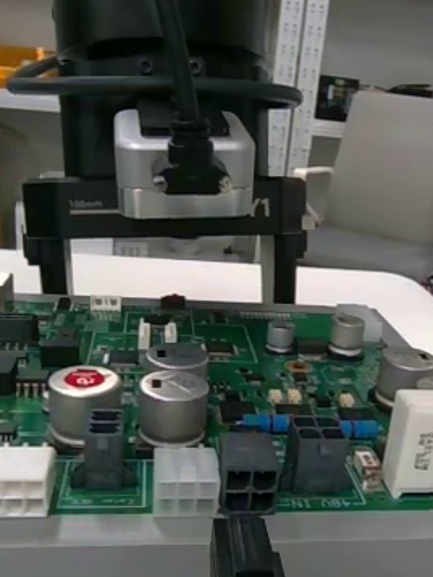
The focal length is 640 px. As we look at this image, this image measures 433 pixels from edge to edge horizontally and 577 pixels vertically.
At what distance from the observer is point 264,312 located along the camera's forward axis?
0.256 m

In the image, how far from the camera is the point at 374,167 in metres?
2.337

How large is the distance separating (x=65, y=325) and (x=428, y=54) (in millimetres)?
3145

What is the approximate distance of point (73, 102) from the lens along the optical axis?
0.851 feet

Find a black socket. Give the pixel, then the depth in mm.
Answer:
[251, 469], 129 mm

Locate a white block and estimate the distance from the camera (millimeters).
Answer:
(422, 443), 138 millimeters

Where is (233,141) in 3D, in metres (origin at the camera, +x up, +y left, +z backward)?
(0.040, -0.005, -0.180)

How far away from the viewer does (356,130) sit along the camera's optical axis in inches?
95.37

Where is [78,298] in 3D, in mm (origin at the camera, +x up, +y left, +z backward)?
(-5, 56, -264)

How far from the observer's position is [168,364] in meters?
0.169

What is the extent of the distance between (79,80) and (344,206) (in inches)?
86.86

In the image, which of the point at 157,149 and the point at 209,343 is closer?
the point at 157,149

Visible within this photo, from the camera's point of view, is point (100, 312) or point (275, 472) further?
point (100, 312)

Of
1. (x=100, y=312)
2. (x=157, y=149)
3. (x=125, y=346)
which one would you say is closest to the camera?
(x=157, y=149)

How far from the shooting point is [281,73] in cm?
254.8

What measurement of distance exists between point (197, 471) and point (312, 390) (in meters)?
0.069

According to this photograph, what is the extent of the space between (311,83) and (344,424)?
2.562 m

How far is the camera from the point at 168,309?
25.6cm

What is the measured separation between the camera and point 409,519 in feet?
0.438
